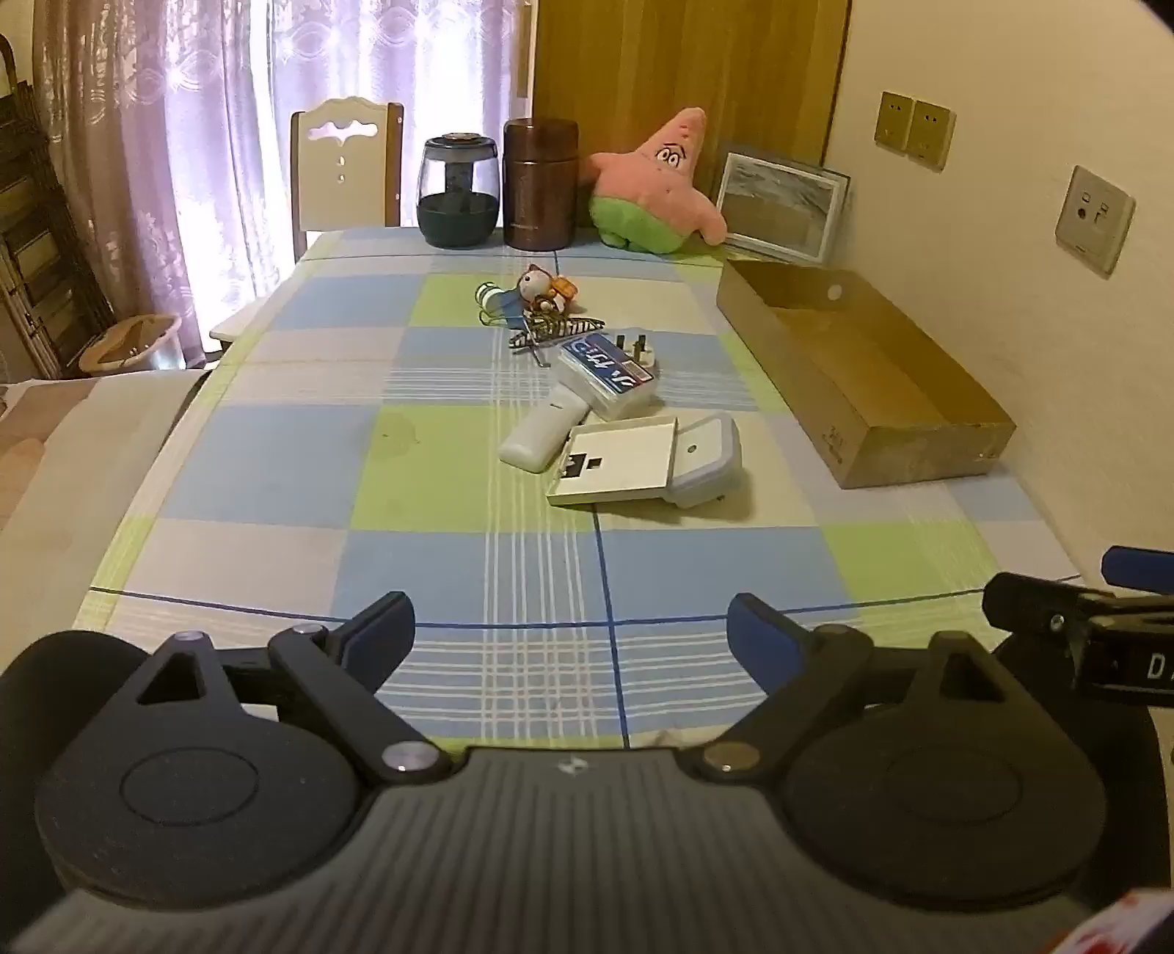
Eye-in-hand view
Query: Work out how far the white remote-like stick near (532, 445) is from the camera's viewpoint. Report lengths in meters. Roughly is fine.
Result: Approximately 0.42 meters
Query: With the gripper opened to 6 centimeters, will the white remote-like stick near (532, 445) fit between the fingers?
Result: Yes
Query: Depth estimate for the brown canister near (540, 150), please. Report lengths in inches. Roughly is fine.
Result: Approximately 26 inches
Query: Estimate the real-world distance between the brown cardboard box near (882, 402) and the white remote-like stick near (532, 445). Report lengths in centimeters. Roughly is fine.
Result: Approximately 39 centimeters
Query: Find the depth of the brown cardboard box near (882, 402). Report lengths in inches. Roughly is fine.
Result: Approximately 21 inches
